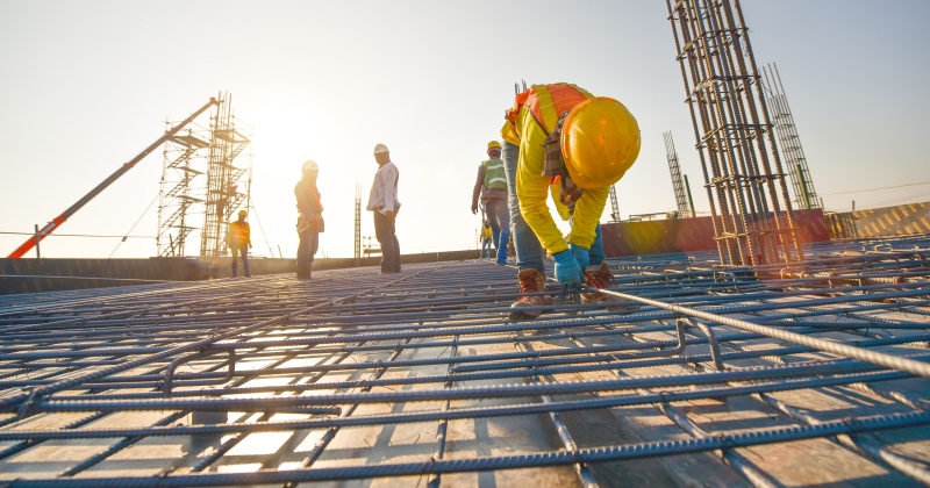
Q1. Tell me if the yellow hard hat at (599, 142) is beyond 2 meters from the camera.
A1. no

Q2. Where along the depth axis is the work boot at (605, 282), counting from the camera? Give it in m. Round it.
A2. 1.8 meters

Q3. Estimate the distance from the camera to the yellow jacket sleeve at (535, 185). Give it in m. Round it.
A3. 1.6 meters

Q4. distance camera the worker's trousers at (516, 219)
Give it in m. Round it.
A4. 1.8 meters

